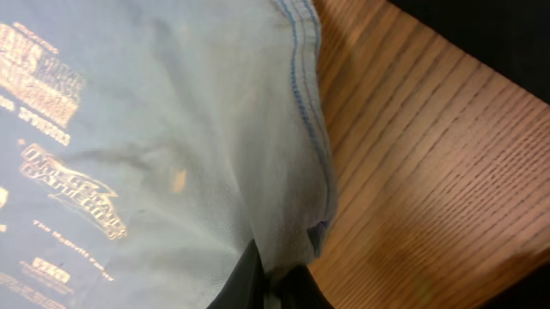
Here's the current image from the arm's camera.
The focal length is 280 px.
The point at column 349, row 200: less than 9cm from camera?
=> Nope
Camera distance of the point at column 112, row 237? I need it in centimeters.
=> 26.6
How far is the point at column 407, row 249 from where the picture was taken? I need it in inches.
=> 8.3
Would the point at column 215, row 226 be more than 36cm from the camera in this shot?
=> Nope
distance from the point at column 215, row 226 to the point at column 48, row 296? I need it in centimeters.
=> 26.5
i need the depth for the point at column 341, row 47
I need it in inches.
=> 6.5
